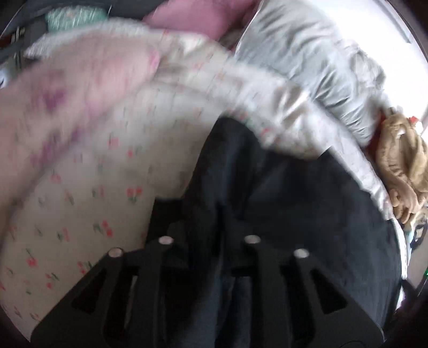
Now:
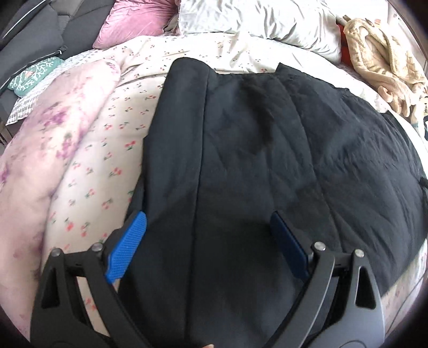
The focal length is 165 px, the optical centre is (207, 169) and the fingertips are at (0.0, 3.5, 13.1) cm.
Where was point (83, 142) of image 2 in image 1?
[74, 143]
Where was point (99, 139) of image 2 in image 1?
[96, 153]
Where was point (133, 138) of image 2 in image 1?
[141, 183]
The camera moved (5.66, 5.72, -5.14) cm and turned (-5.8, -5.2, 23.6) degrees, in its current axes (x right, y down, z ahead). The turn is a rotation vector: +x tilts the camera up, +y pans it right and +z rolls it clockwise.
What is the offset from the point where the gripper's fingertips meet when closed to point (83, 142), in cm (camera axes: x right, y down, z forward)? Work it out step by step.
Match in image 1: (74, 143)
Lens distortion: too large to triangulate
Depth by eye ≈ 19.7 cm
Right of the camera ≈ -19.2 cm
Down from the camera ≈ -4.2 cm
From the fingertips = (right, down, depth) - fingertips = (-19.2, -4.2, 19.7) - (0.0, 3.5, 13.1) = (-19.2, -7.7, 6.6) cm
Between the fingers? no
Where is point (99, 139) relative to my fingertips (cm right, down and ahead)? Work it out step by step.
Match in image 1: (96, 153)
Lens distortion: too large to triangulate
Depth by eye ≈ 19.7 cm
Right of the camera ≈ -15.5 cm
Down from the camera ≈ -4.4 cm
From the fingertips = (right, down, depth) - fingertips = (-15.5, -4.4, 19.7) - (0.0, 3.5, 13.1) = (-15.5, -7.9, 6.6) cm
Between the fingers? no
